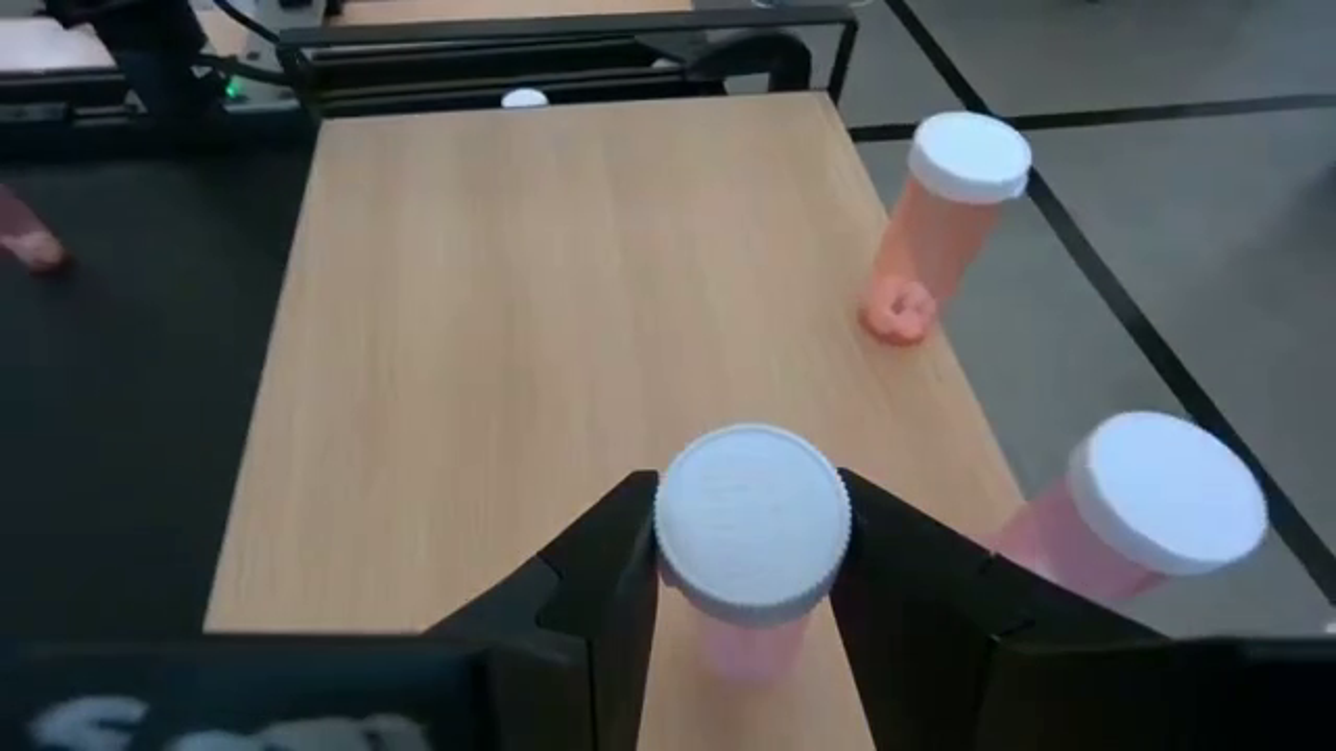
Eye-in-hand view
Input: If the hand sits mid-frame, which side of it, left or right, has more room to spare because of the pink medicine bottle near (967, 153)?
Output: left
Input: Turning the picture a quarter turn clockwise, is the white cap near (754, 497) then above or below the pink medicine bottle near (967, 153)?
Output: above
